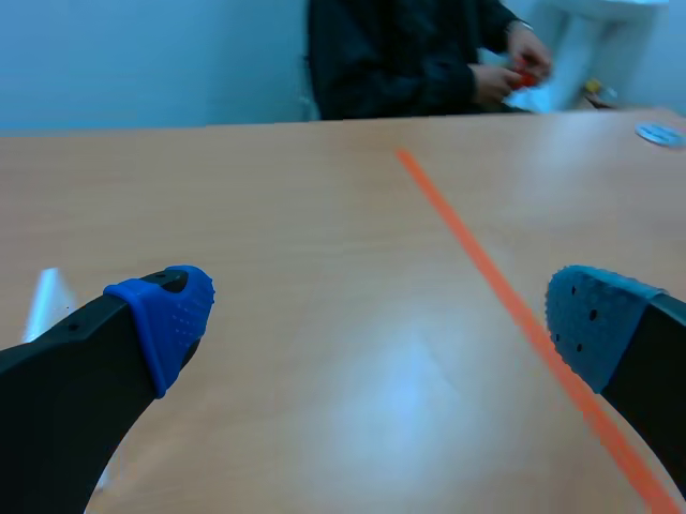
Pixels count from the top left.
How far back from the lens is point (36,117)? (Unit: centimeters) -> 81.6 cm
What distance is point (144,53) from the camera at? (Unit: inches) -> 31.5 in
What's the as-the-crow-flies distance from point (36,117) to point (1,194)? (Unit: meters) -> 0.519 m
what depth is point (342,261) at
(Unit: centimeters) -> 39.0 cm
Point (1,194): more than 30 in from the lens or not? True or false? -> false
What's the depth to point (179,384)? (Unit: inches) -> 11.5 in
